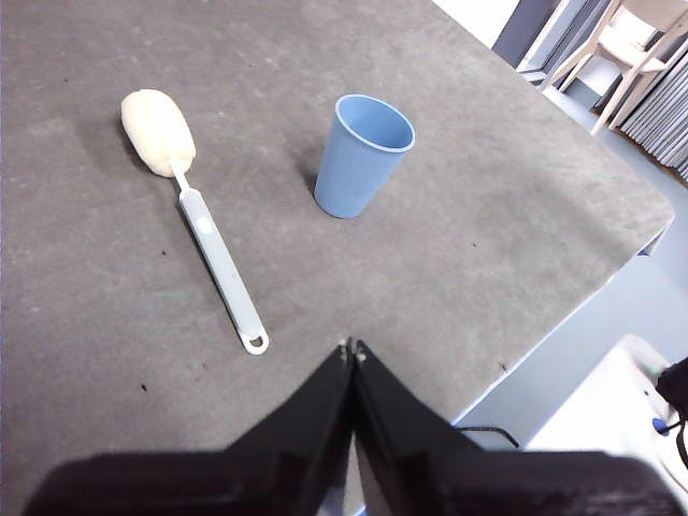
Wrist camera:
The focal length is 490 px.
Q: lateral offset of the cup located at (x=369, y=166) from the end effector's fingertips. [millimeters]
right: 16 mm

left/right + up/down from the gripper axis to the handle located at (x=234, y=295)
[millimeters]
left: 94 mm, then down: 93 mm

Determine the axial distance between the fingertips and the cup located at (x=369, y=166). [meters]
0.34 m

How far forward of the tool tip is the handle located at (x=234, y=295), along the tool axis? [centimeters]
24 cm

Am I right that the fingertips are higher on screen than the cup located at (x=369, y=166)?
no

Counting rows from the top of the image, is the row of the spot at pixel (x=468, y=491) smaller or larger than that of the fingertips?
larger

